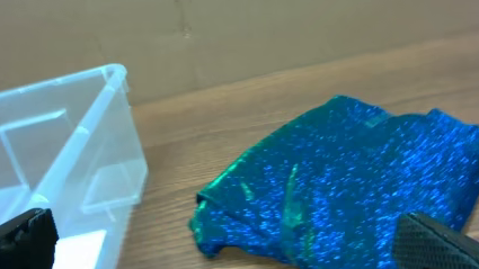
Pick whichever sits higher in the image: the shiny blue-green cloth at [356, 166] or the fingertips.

The shiny blue-green cloth at [356, 166].

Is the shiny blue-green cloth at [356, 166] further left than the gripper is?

No.

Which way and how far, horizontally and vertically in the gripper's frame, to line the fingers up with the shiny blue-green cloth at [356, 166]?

0.121 m right, then 0.128 m down.

